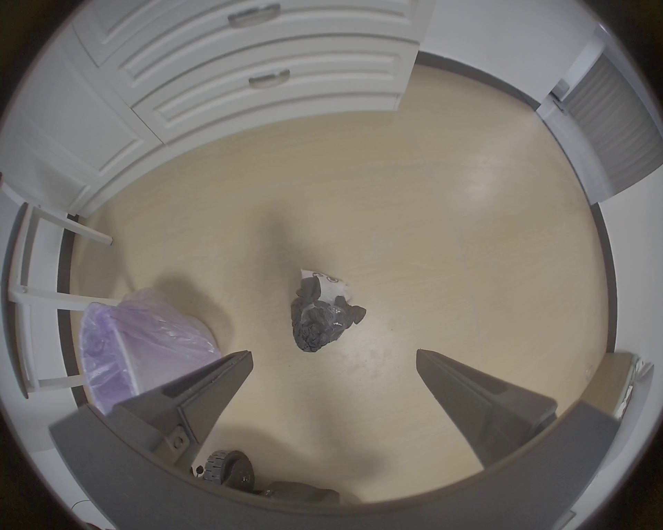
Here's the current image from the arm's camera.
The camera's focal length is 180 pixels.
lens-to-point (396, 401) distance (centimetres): 33.2
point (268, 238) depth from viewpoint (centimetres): 40.1
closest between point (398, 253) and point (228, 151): point (398, 253)
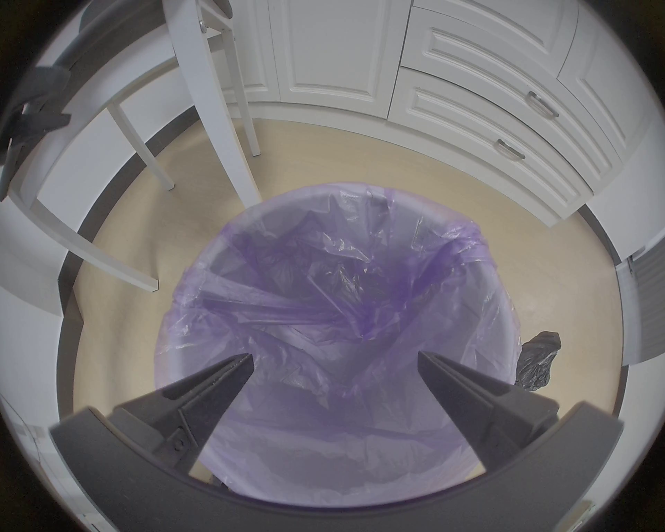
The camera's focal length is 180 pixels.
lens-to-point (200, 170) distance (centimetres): 48.8
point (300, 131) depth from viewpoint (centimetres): 56.6
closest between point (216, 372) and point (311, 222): point (216, 372)
